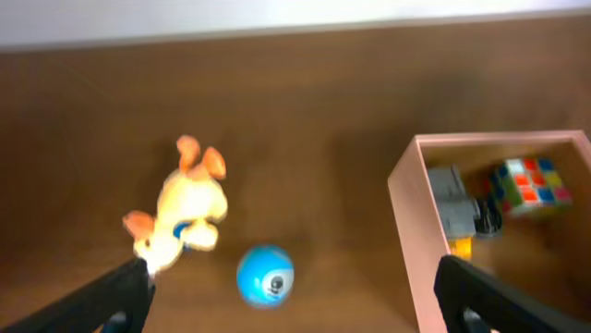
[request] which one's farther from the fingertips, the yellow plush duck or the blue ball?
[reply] yellow plush duck
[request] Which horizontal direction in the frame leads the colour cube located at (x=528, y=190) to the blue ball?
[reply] left
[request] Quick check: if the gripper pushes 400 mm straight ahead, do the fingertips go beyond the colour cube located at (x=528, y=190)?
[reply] yep
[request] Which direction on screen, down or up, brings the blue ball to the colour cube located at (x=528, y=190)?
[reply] up
